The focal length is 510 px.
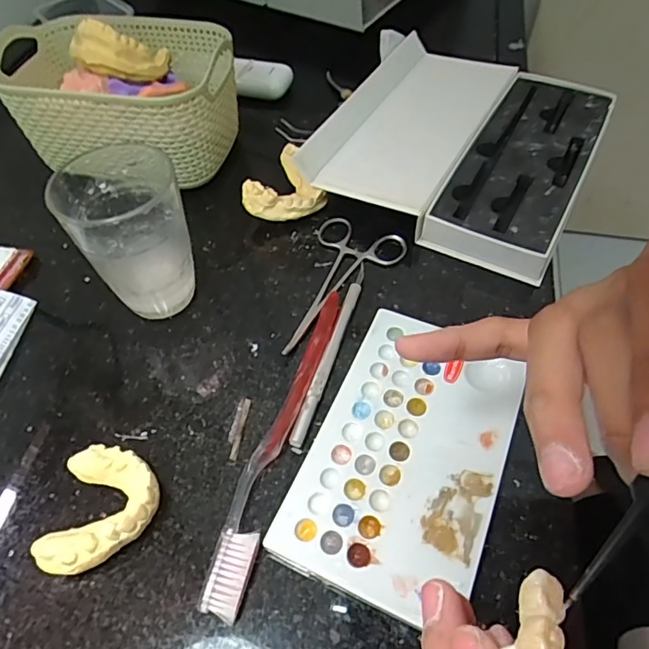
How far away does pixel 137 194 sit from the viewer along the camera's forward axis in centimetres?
31.6

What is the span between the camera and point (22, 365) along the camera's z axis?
31.6 centimetres

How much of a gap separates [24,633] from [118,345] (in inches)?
6.19

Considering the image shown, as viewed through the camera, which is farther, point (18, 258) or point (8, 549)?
point (18, 258)

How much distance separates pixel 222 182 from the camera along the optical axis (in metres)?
0.420

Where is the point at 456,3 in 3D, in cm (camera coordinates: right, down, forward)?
(18.2, -44.1, 70.2)

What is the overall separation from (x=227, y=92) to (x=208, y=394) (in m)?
0.244

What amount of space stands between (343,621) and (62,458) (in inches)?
6.72

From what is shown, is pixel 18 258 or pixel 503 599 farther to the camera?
pixel 18 258

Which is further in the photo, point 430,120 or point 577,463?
point 430,120

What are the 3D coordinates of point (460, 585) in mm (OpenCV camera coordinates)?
(60, 115, 226)

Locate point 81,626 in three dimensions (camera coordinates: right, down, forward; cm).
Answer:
(-11.1, 13.7, 23.2)

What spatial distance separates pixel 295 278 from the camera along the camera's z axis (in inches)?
13.81

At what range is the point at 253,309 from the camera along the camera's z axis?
13.28 inches

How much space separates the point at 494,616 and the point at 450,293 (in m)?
0.187

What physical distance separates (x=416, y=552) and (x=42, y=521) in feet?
0.616

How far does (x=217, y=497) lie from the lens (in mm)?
264

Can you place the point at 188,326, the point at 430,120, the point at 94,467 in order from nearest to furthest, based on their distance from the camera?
the point at 94,467, the point at 188,326, the point at 430,120

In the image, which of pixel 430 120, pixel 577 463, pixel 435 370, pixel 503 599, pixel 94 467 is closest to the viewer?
pixel 577 463

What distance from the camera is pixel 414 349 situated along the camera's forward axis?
0.575 ft

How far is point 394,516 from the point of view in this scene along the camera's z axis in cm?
24.5

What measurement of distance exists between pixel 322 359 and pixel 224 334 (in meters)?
0.067

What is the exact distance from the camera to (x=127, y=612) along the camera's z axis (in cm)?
23.4
